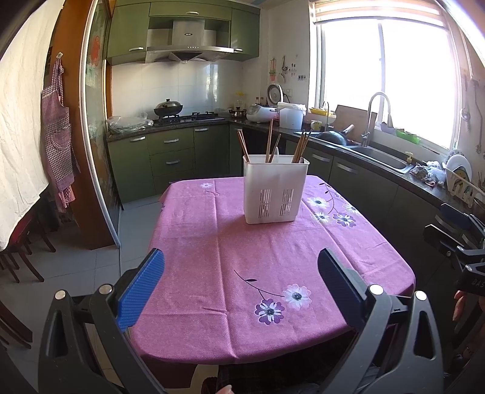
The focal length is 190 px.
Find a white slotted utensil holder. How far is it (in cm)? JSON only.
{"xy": [275, 188], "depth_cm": 40.9}
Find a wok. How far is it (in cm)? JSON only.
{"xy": [168, 109], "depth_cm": 164.4}
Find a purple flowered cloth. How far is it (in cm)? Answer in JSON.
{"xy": [242, 258], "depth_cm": 35.8}
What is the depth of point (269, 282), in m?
0.306
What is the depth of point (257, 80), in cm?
197.4
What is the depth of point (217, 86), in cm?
212.4
